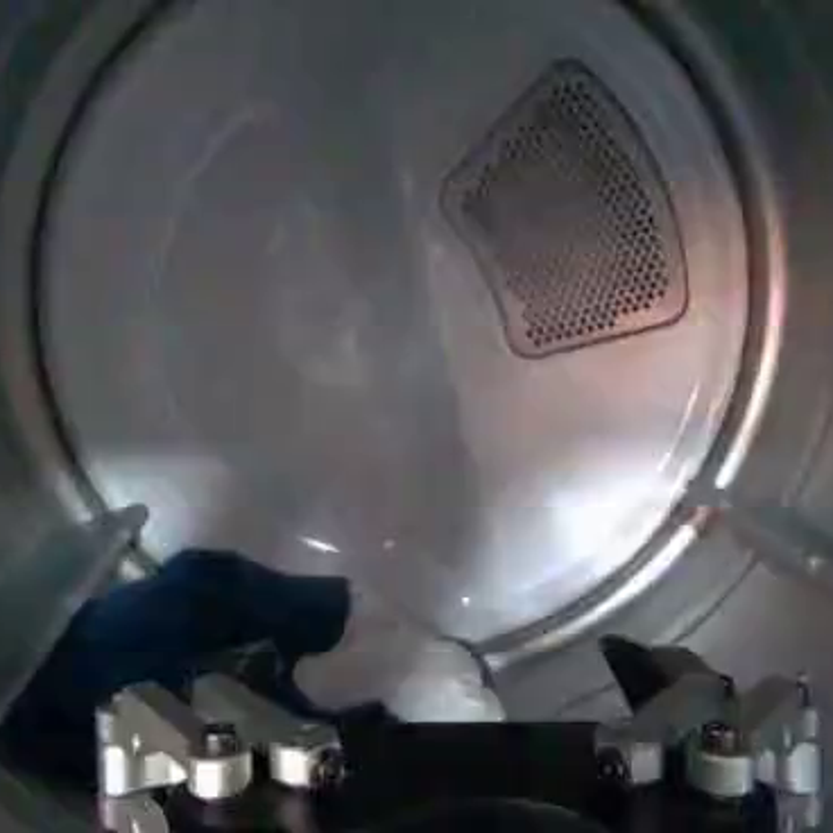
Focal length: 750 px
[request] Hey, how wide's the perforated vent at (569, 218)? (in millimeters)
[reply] ~13 mm.
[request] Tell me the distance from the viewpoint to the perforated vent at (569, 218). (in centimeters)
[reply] ~4.9 cm.
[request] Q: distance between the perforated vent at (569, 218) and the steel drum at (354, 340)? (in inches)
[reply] ~0.6 in.
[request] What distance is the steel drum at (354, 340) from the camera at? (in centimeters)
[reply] ~5.1 cm.
